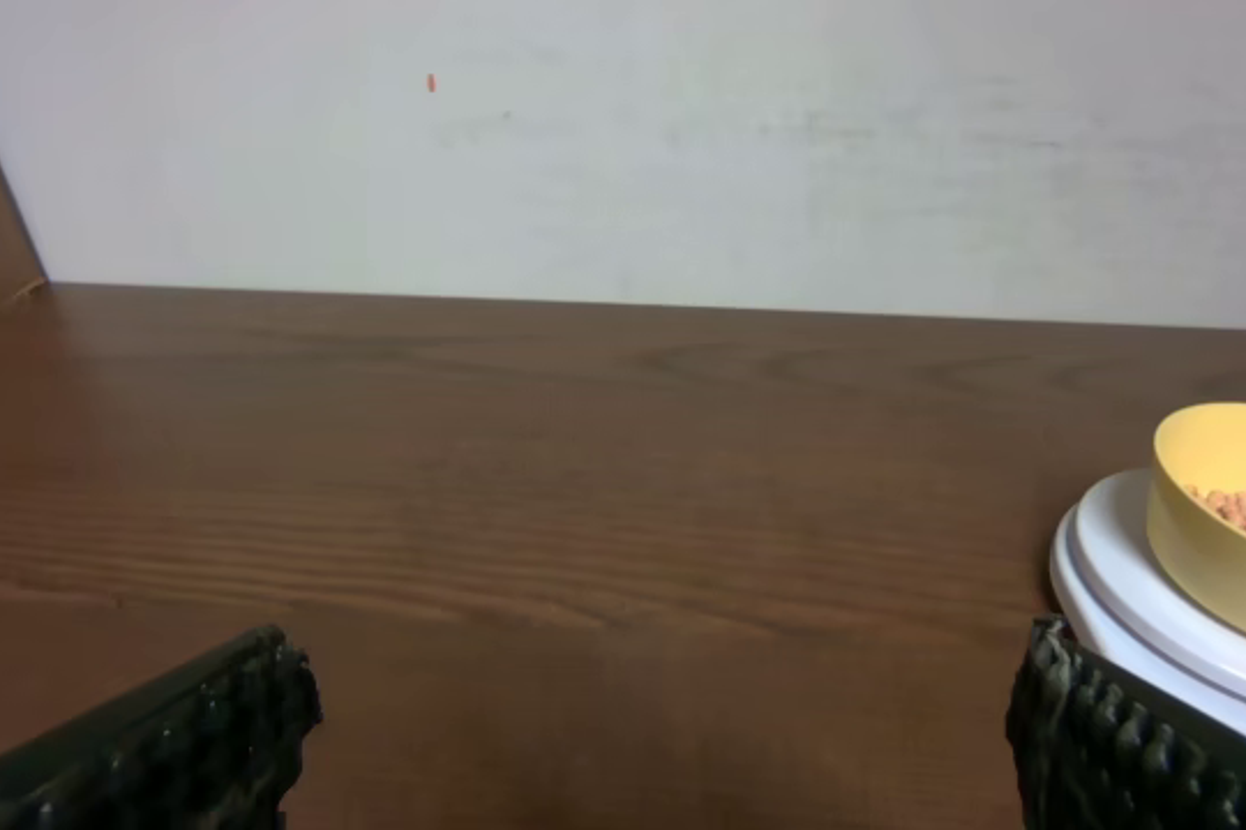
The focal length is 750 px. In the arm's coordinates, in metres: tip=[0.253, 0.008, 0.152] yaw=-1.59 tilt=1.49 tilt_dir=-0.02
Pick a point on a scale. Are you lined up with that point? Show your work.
Scale: at (1194, 646)
Spot straight below the gripper: below the image
Offset right in the image ≈ 0.197 m
Offset up in the image ≈ 0.126 m
Image right, in the arm's axes = (cos(yaw), sin(yaw)) = (cos(-1.59), sin(-1.59)) = (-0.019, -1.000)
Image up, in the arm's axes = (-sin(yaw), cos(yaw)) = (1.000, -0.019)
Move = offset right × image right + offset up × image up = 0.197 × (-0.019, -1.000) + 0.126 × (1.000, -0.019) = (0.122, -0.199) m
Goal = tip + move = (0.253, 0.008) + (0.122, -0.199) = (0.375, -0.191) m
Length of the move = √(0.122² + (-0.199)²) = 0.233 m
Lined up (within 0.02 m)? 0.233 ≥ 0.02, so no
